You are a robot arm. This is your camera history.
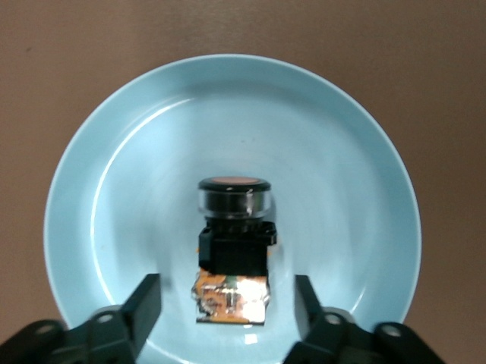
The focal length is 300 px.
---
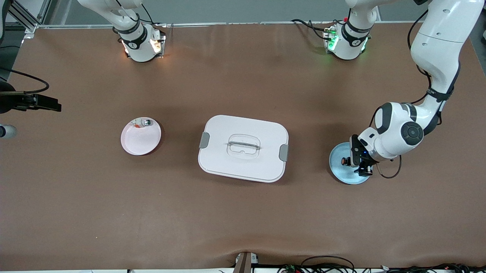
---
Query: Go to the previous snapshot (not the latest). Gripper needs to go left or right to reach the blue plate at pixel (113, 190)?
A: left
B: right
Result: A
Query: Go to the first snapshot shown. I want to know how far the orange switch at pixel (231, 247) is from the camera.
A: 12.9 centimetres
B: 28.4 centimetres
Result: A
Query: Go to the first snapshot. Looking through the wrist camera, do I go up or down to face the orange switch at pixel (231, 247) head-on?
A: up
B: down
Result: A
